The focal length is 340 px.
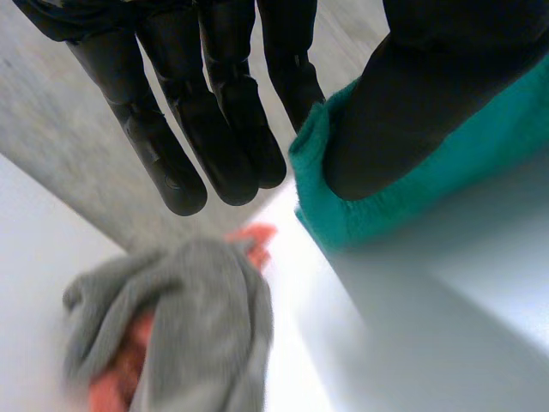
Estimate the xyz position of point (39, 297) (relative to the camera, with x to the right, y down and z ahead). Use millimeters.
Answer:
(-272, 102, 384)

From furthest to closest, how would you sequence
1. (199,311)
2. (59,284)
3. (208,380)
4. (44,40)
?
1. (44,40)
2. (59,284)
3. (199,311)
4. (208,380)

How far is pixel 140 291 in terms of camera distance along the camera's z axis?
323 millimetres

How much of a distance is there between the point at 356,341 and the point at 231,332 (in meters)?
0.111

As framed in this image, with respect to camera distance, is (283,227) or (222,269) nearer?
(222,269)

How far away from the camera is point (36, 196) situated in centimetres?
53.8

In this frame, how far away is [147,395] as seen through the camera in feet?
0.831

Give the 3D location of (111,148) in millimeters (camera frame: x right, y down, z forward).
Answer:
(-291, -106, 593)

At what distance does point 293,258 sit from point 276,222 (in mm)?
147

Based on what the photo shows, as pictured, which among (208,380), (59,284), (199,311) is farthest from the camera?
(59,284)

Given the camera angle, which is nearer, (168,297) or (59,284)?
(168,297)

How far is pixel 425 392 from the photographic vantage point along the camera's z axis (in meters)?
0.172

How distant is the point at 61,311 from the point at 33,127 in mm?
348

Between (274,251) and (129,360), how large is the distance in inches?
8.00

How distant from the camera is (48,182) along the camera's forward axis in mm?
588

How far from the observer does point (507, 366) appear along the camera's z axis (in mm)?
158

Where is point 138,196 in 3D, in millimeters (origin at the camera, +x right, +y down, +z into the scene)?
(-253, -24, 621)

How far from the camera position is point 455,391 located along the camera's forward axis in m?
0.162

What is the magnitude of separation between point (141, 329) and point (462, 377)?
0.278m

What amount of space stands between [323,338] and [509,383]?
0.125 meters

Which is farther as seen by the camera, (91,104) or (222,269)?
(91,104)

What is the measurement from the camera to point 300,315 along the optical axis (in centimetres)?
29.6

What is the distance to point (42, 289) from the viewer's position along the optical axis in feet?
1.302
